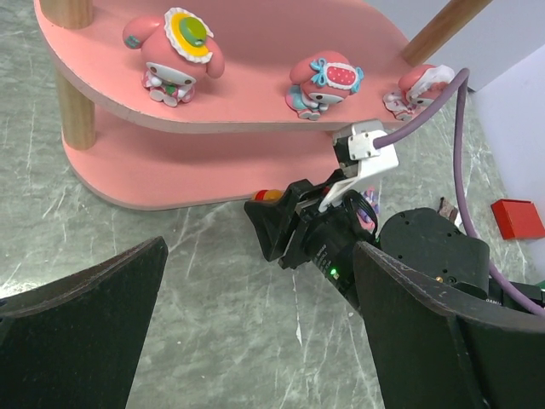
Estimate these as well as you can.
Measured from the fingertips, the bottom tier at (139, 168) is 28 cm away.
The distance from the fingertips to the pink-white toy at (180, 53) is 12 cm.
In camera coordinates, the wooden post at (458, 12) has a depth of 34 cm.
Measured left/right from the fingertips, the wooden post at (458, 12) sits 20 cm right.
